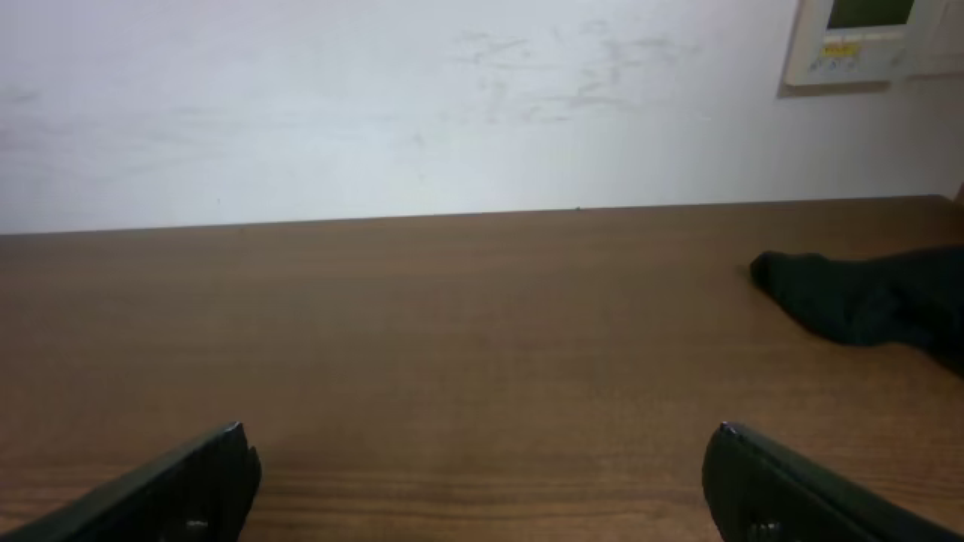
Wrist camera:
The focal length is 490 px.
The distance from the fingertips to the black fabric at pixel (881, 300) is 0.41 meters.
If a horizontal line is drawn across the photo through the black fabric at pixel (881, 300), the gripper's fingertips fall below it.
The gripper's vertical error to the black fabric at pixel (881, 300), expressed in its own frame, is 0.10 meters down.
